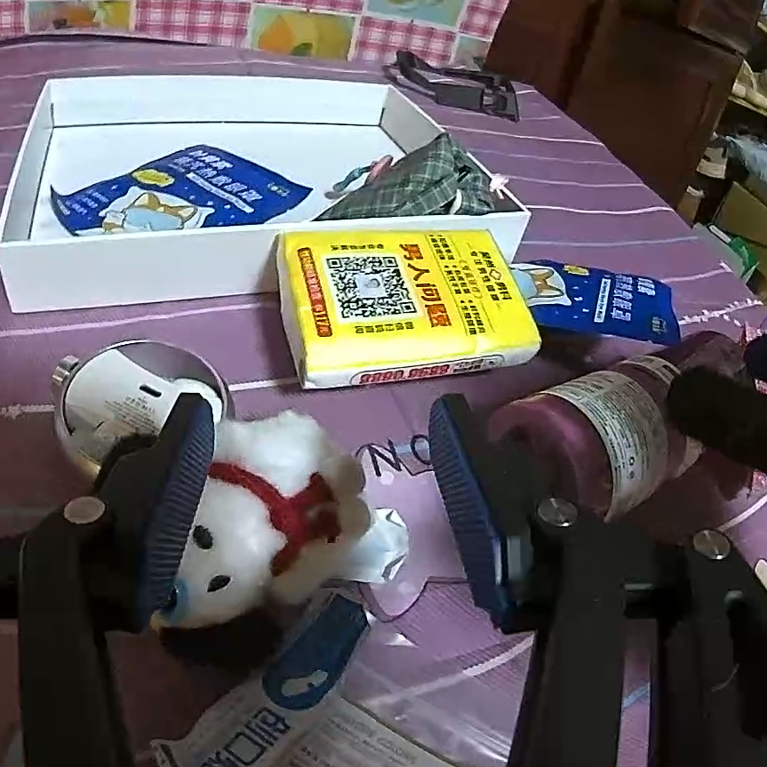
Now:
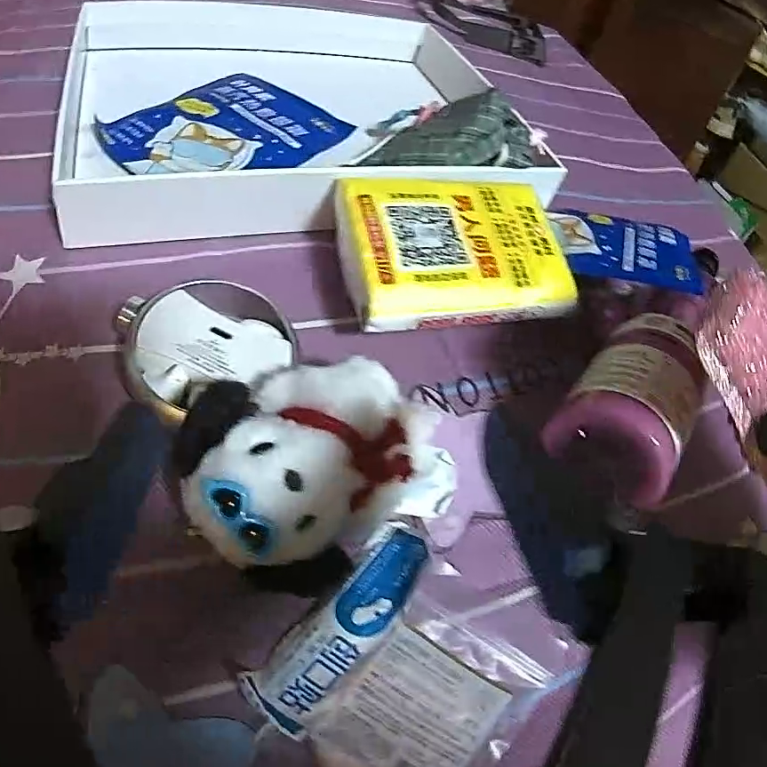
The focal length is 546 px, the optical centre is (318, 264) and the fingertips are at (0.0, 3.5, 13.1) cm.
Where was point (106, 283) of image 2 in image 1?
[51, 346]
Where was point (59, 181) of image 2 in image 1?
[2, 243]
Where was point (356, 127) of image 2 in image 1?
[313, 190]
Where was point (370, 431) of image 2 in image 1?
[291, 487]
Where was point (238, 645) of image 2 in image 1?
[158, 713]
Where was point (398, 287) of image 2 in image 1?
[336, 340]
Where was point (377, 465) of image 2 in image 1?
[298, 523]
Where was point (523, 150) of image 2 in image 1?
[479, 196]
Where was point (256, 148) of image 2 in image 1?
[207, 214]
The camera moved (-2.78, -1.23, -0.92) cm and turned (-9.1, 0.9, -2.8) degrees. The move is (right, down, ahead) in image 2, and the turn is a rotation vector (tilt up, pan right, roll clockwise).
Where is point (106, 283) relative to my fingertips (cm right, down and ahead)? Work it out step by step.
Same point in image 1: (51, 346)
Lens distortion: too large to triangulate
Depth by eye ≈ 21.9 cm
Right of the camera ≈ -9.0 cm
Down from the camera ≈ 0.8 cm
Offset = (right, down, depth) - fingertips = (-9.0, 0.8, 21.9) - (0.0, 3.5, 13.1) = (-9.0, -2.7, 8.8) cm
Between the fingers? no
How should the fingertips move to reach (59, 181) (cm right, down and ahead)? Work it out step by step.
Same point in image 1: (2, 243)
Lens distortion: too large to triangulate
Depth by eye ≈ 20.1 cm
Right of the camera ≈ -10.5 cm
Down from the camera ≈ -3.3 cm
Offset = (right, down, depth) - fingertips = (-10.5, -3.3, 20.1) - (0.0, 3.5, 13.1) = (-10.5, -6.8, 7.0) cm
Between the fingers? no
